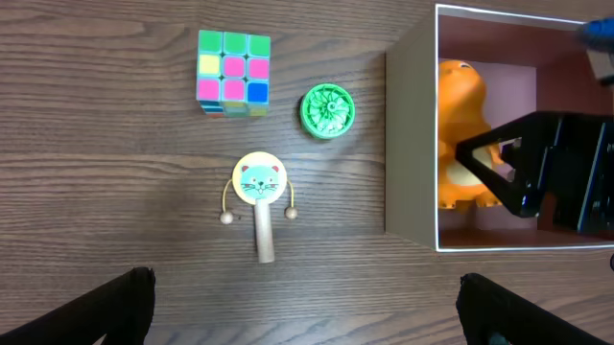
### When the pastel puzzle cube near (233, 60) is pulled away from the green round toy near (327, 105), which side of the pastel puzzle cube near (233, 60) goes first, right or left?
1: left 2: right
1

### Which side of centre, right or left, is the only one the orange toy near (461, 124) is present in?
1: left 2: right
2

### Gust hitting the orange toy near (461, 124) on its outward-facing side: would it move left or right in the photo?
1: left 2: right
1

### To move the view from the green round toy near (327, 105) over to the pastel puzzle cube near (233, 60), should the camera pan left or right?
1: left 2: right
1

